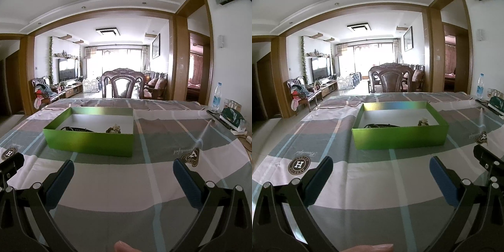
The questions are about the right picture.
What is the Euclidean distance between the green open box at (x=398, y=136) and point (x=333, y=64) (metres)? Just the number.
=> 6.16
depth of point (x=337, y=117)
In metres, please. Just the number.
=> 0.56
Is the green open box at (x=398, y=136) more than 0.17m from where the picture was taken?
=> yes
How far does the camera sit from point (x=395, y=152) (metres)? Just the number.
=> 0.33
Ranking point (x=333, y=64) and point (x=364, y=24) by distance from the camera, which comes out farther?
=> point (x=333, y=64)
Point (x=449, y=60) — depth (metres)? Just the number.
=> 4.43
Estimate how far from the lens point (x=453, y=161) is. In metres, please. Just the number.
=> 0.27
